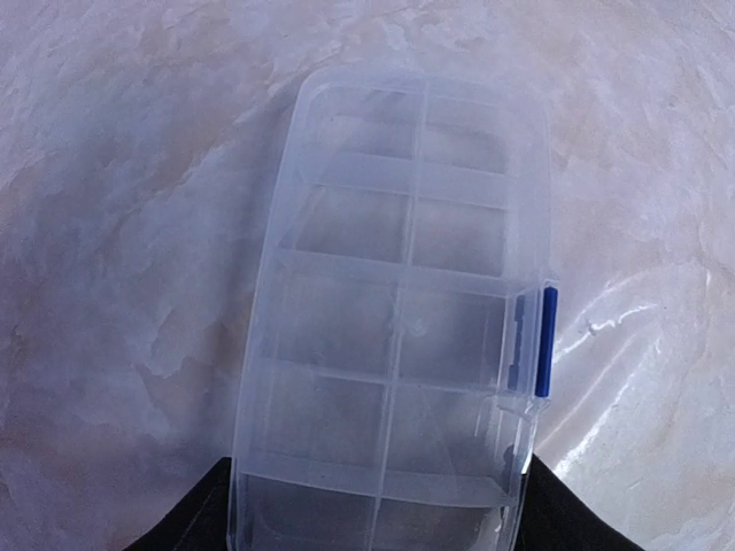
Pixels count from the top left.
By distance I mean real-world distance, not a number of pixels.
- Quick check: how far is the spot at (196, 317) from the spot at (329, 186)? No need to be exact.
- 0.05 meters
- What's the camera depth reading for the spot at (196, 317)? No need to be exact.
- 0.11 meters
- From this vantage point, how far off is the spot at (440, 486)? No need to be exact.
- 0.10 meters
